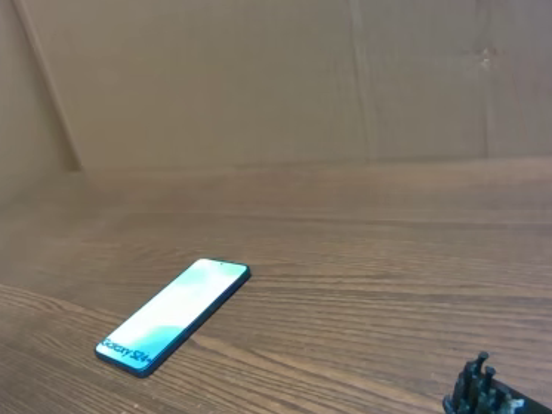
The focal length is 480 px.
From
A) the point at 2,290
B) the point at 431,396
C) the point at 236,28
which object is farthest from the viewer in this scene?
the point at 236,28

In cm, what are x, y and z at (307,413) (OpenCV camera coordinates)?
(2.0, 13.8, 32.2)

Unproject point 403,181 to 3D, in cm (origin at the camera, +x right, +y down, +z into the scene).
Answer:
(15.1, -3.1, 60.2)

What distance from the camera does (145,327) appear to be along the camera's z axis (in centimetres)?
43.5

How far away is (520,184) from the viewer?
53.1 cm

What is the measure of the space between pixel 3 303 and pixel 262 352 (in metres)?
0.38

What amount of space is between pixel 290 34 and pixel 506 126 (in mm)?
294

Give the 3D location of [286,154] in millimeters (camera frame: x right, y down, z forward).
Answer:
(14, -81, 753)

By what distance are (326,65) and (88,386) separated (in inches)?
19.34

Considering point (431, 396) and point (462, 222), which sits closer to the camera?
point (431, 396)

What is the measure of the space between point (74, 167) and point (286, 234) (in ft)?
2.36

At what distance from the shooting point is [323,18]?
63.3 centimetres

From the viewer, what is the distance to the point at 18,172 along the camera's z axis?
1.00 metres

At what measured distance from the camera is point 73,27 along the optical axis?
886mm

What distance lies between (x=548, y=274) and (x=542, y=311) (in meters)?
0.05

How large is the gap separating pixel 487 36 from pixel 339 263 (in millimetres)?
304

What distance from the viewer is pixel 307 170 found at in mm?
710

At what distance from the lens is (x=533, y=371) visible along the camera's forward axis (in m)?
0.31

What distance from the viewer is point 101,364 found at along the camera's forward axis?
0.41 m

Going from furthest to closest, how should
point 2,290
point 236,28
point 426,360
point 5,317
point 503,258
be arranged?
point 236,28 → point 2,290 → point 5,317 → point 503,258 → point 426,360

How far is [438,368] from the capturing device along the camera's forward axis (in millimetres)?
332

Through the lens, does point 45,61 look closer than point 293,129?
No

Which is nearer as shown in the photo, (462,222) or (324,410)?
(324,410)
